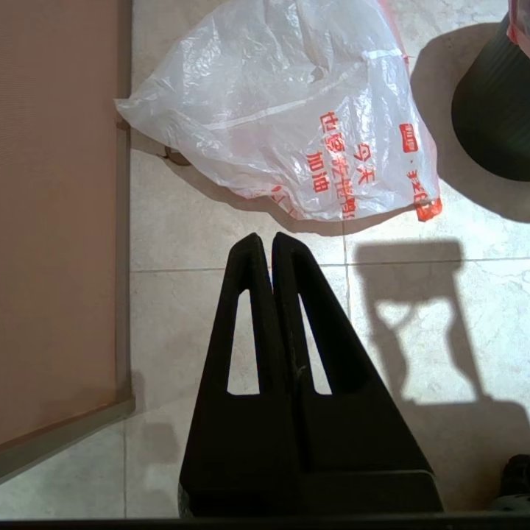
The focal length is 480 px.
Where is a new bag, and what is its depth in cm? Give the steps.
Pixel: (298, 110)
Endpoints: (118, 110), (416, 110)
Span in the image = 416 - 118 = 298 px
Actual span: about 37.7 cm
Distance from the camera = focal length * actual span / span in the image = 480 * 37.7 / 298 = 60.7 cm
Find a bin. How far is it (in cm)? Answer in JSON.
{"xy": [520, 125], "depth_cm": 57.1}
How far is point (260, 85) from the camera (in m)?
0.664
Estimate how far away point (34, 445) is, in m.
0.392
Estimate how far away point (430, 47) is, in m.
0.732
